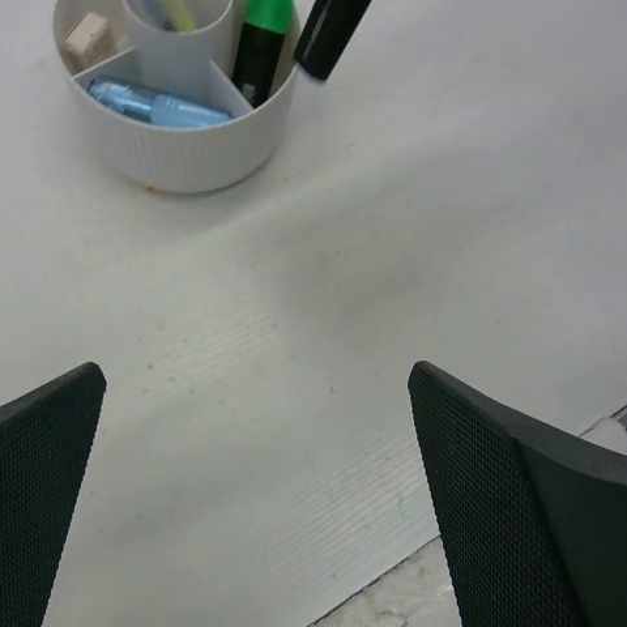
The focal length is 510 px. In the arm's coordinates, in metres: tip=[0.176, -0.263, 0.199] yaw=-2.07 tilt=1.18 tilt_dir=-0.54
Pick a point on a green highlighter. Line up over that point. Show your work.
Green highlighter: at (263, 32)
Where the gripper would land: (234, 451)
Gap right in the picture ≈ 0.010 m
Gap up in the picture ≈ 0.248 m
Picture right, in the arm's axes = (cos(yaw), sin(yaw)) = (cos(-2.07), sin(-2.07)) = (-0.479, -0.878)
Picture up, in the arm's axes = (-sin(yaw), cos(yaw)) = (0.878, -0.479)
Move = gap right · picture right + gap up · picture up = 0.010 · (-0.479, -0.878) + 0.248 · (0.878, -0.479) = (0.213, -0.128) m
Goal = tip + move = (0.176, -0.263) + (0.213, -0.128) = (0.389, -0.391) m
Length of the move = √(0.213² + (-0.128)²) = 0.249 m
Lined up already (within 0.02 m)? 0.249 ≥ 0.02, so no
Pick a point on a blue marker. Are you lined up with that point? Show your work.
Blue marker: at (141, 103)
Where the gripper would land: (234, 451)
Gap right in the picture ≈ -0.061 m
Gap up in the picture ≈ 0.189 m
Picture right, in the arm's axes = (cos(yaw), sin(yaw)) = (cos(-2.07), sin(-2.07)) = (-0.479, -0.878)
Picture up, in the arm's axes = (-sin(yaw), cos(yaw)) = (0.878, -0.479)
Move = gap right · picture right + gap up · picture up = -0.061 · (-0.479, -0.878) + 0.189 · (0.878, -0.479) = (0.195, -0.037) m
Goal = tip + move = (0.176, -0.263) + (0.195, -0.037) = (0.371, -0.300) m
Length of the move = √(0.195² + (-0.037)²) = 0.198 m
Lined up (within 0.02 m)? 0.198 ≥ 0.02, so no
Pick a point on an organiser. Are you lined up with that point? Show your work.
Organiser: at (182, 64)
Where the gripper would land: (234, 451)
Gap right in the picture ≈ -0.037 m
Gap up in the picture ≈ 0.206 m
Picture right, in the arm's axes = (cos(yaw), sin(yaw)) = (cos(-2.07), sin(-2.07)) = (-0.479, -0.878)
Picture up, in the arm's axes = (-sin(yaw), cos(yaw)) = (0.878, -0.479)
Move = gap right · picture right + gap up · picture up = -0.037 · (-0.479, -0.878) + 0.206 · (0.878, -0.479) = (0.199, -0.066) m
Goal = tip + move = (0.176, -0.263) + (0.199, -0.066) = (0.375, -0.329) m
Length of the move = √(0.199² + (-0.066)²) = 0.210 m
Lined up (within 0.02 m)? 0.210 ≥ 0.02, so no
